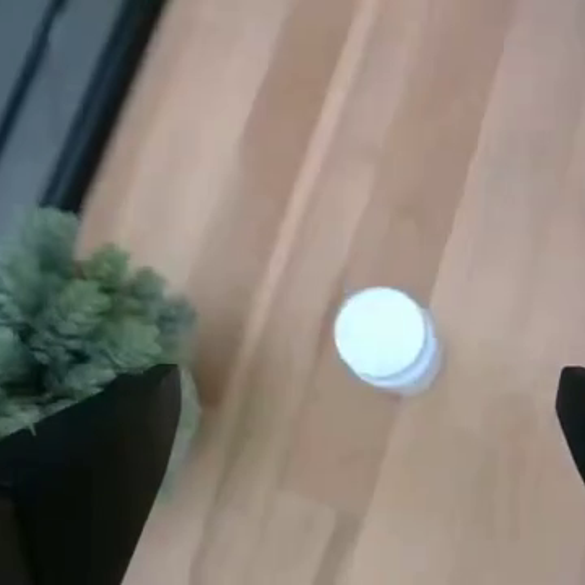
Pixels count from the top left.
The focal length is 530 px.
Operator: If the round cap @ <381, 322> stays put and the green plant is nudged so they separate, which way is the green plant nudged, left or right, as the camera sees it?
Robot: left
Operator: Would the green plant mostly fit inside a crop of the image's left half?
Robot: yes
